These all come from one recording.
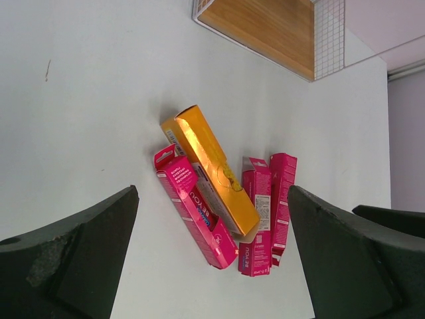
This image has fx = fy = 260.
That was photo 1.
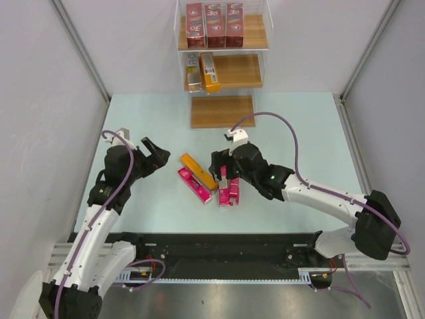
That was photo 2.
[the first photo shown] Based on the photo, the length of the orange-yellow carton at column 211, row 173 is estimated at 0.203 meters.
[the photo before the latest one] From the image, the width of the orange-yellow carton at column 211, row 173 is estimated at 0.054 meters.
